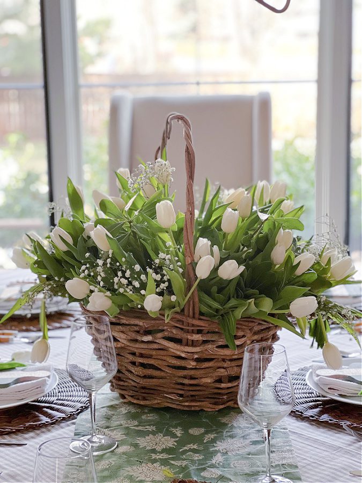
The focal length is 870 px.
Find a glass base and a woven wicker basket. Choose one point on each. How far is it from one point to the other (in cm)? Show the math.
Glass base: at (96, 445), depth ≈ 144.5 cm
Woven wicker basket: at (184, 339), depth ≈ 149.1 cm
Difference across the image ≈ 22.4 cm
Depth difference = 149.1 - 144.5 = 4.6 cm
Straight-line distance = √(difference across the image² + depth difference²) = √(22.4² + 4.6²) = 22.9 cm
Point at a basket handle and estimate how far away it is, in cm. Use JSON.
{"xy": [190, 206], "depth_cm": 146.9}
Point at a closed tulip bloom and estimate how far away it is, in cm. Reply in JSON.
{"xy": [332, 356], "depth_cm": 158.8}
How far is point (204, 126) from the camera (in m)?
2.94
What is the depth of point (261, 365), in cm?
131.5
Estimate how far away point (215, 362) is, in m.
1.51
